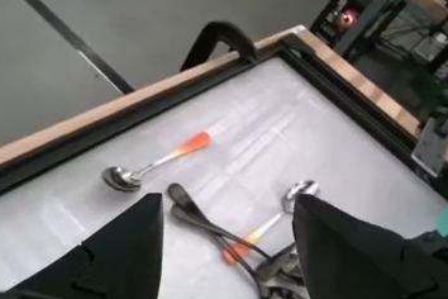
[INFO] the lone orange spoon @ (x=156, y=160) side relative to gripper (left/right): left
[INFO] the lone orange spoon @ (x=156, y=160) camera range: 445 mm
